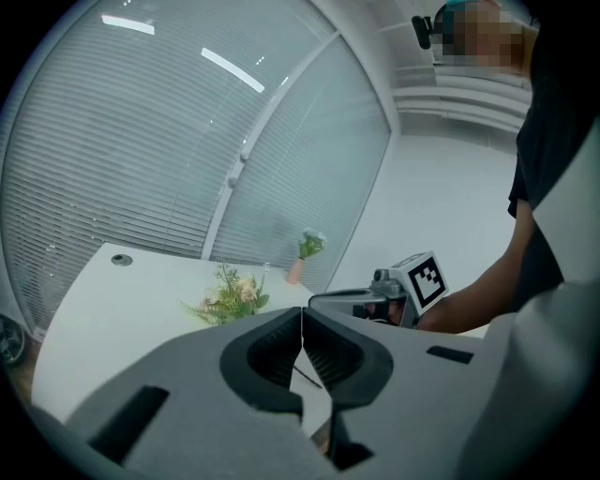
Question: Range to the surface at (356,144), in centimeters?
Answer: 86.5 cm

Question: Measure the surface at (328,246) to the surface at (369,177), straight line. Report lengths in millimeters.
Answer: 713 mm

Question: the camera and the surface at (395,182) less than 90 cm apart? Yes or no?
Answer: no

